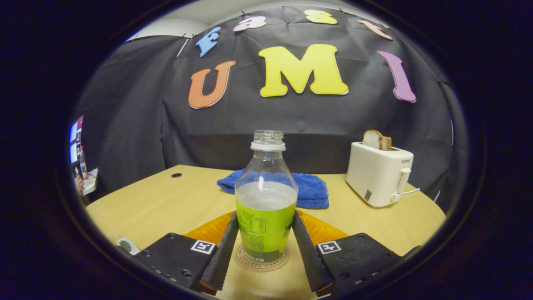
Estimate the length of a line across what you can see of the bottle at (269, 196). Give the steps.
Real size: about 5.4 cm
Edges: (235, 196), (297, 196)
Size in the image = 297 - 235 = 62 px
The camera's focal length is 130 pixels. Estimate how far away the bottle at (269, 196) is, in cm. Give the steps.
Distance = focal length * real size / size in the image = 130 * 5.4 / 62 = 11.3 cm
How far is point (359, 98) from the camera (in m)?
0.36
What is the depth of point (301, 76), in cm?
43.3
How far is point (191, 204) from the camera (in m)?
0.30
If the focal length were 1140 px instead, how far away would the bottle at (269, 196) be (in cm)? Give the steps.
Distance = focal length * real size / size in the image = 1140 * 5.4 / 62 = 99.3 cm
